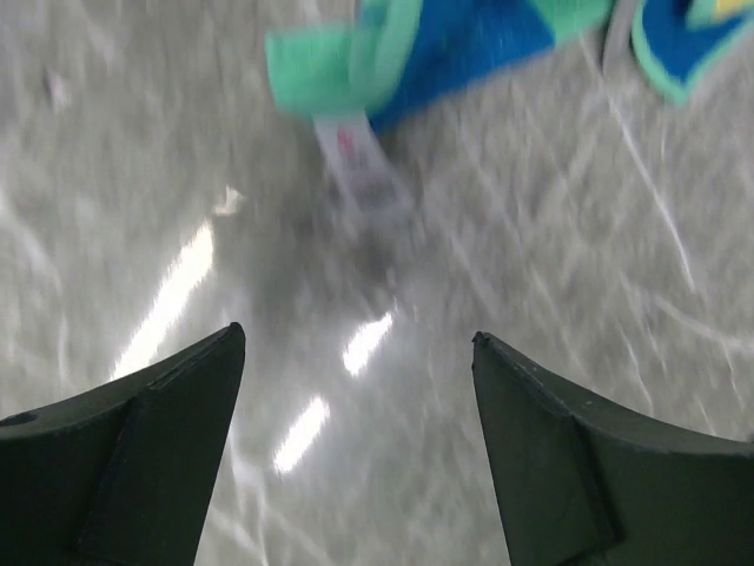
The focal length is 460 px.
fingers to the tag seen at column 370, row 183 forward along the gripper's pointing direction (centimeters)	8
